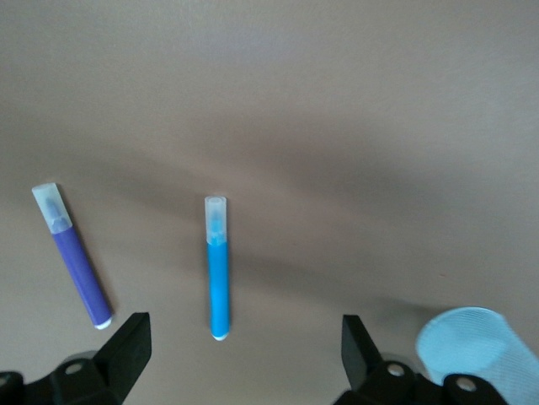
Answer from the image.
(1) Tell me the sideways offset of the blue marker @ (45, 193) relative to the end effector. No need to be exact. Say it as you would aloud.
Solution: left: fifteen centimetres
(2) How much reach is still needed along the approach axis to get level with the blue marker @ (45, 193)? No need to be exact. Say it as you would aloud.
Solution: eight centimetres
